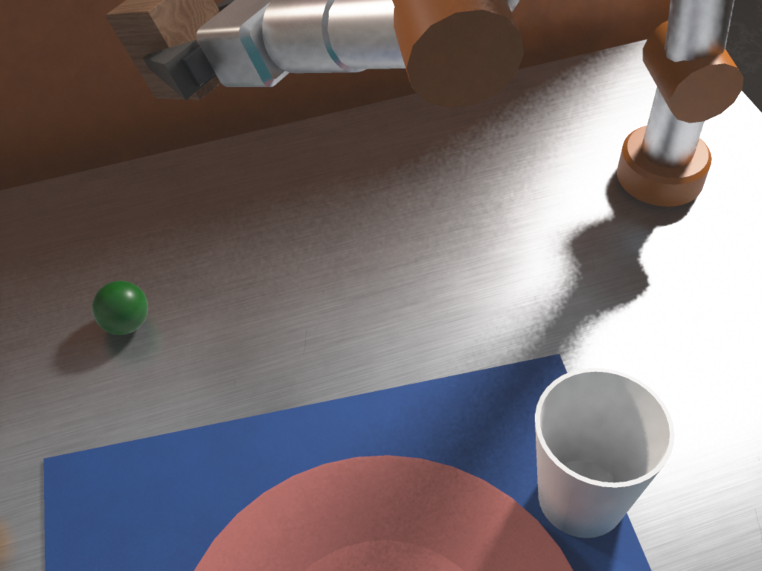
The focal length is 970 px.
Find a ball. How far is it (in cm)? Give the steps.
Location: (120, 308)
Edge pixels: (92, 308), (147, 308)
Size in the image = 147 - 92 = 55 px
Actual size ≈ 4.1 cm
Distance from the camera = focal length * actual size / size in the image = 970 * 4.1 / 55 = 72.3 cm
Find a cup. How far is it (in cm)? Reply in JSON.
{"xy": [598, 446], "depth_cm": 67.6}
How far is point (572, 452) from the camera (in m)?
0.685
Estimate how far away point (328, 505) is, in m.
0.663
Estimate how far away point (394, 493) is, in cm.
66.7
